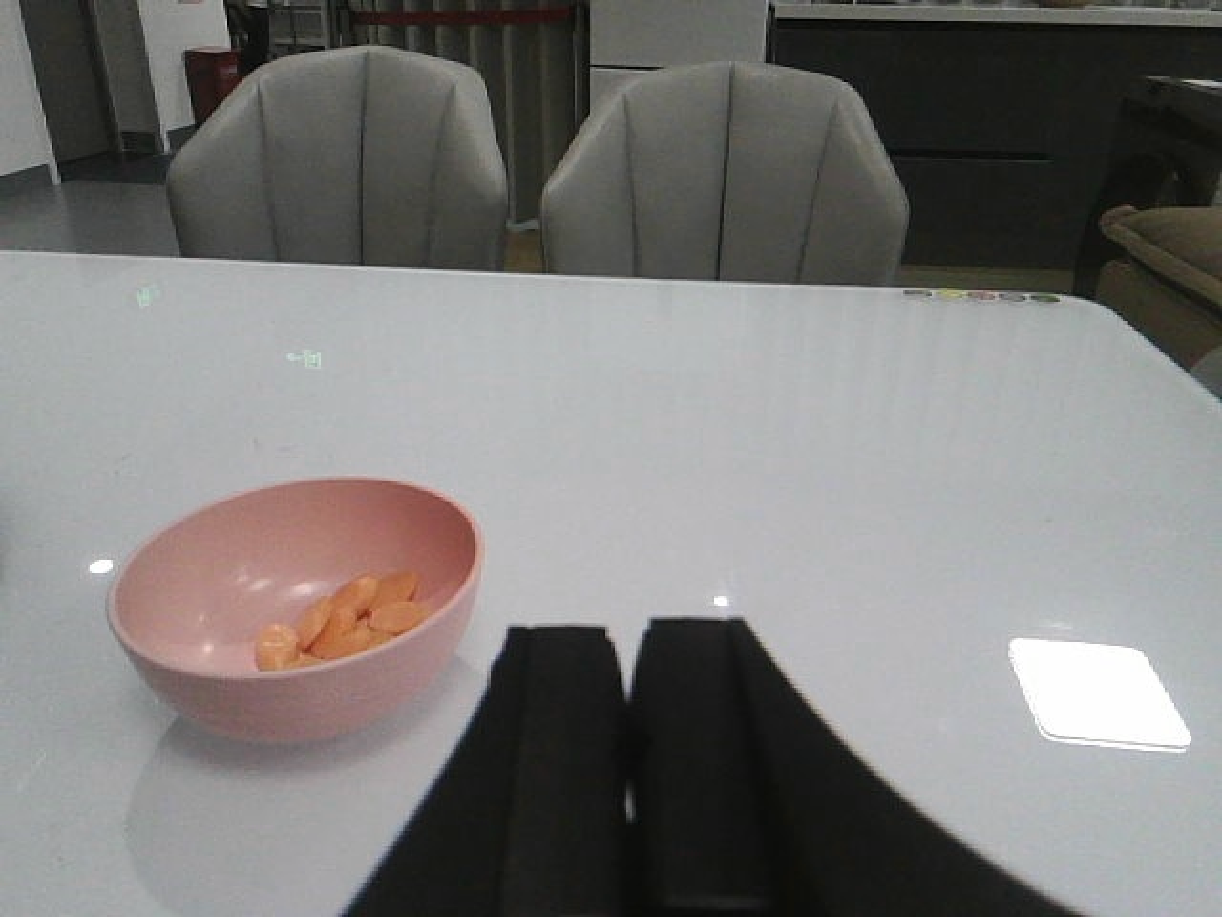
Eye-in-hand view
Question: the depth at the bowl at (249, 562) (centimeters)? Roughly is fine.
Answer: Close to 40 cm.

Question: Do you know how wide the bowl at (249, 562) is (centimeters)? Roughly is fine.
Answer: That'd be about 12 cm.

